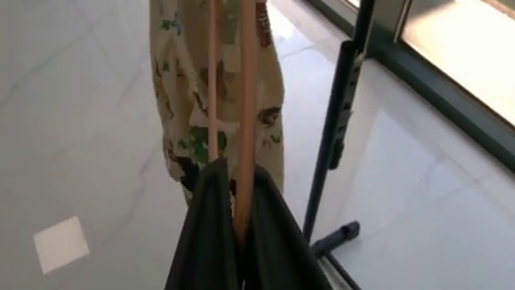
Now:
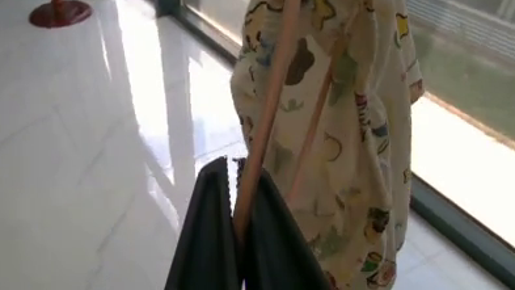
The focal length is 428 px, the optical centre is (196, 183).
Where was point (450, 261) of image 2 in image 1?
[497, 183]
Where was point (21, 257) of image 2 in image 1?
[68, 179]
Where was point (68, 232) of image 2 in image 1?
[111, 155]
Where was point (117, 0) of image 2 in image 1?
out of view
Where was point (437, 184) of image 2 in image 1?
[491, 102]
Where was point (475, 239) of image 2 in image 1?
out of view
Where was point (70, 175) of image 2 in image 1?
[108, 97]
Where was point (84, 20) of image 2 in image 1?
out of view
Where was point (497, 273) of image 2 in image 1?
out of view
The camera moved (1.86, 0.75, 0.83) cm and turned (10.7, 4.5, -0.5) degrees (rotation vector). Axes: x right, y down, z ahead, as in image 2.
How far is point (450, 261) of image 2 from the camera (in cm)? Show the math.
In image 1: (497, 183)
Lens distortion: small
With the camera's turn undone = (497, 183) rotated by (-10.7, -4.5, 0.5) degrees = (454, 264)
Disparity in x = 454 - 450 = 4 px, too small to triangulate
Depth by eye ~ 127.1 cm
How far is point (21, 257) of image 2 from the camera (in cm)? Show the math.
In image 1: (68, 179)
Lens distortion: small
With the camera's turn undone = (68, 179) rotated by (-10.7, -4.5, 0.5) degrees = (28, 259)
Disparity in x = 28 - 21 = 7 px, too small to triangulate
Depth by eye ~ 132.3 cm
